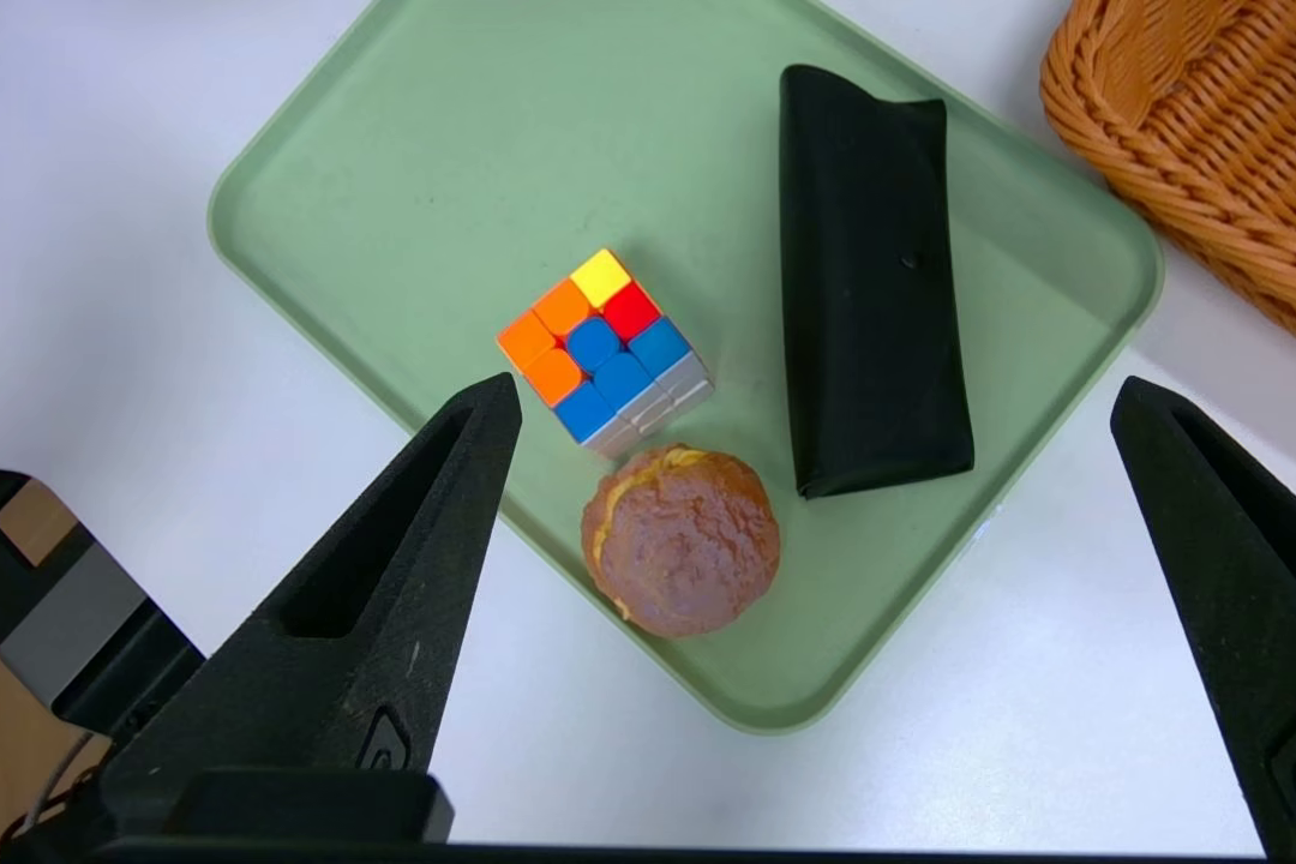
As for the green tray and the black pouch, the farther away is the green tray.
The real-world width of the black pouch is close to 6.6cm.
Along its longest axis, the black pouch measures 16.4cm.
